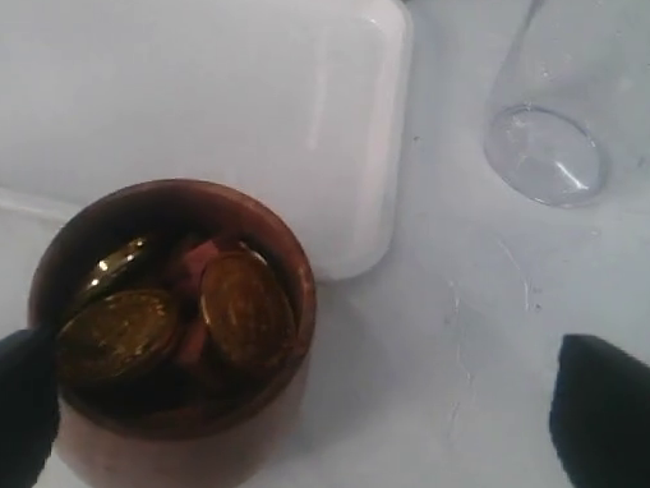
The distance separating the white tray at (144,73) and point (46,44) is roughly 5 cm.
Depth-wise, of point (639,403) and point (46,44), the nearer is point (639,403).
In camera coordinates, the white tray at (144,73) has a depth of 28 cm.
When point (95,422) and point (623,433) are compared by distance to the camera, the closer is point (623,433).
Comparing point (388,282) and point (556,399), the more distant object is point (388,282).
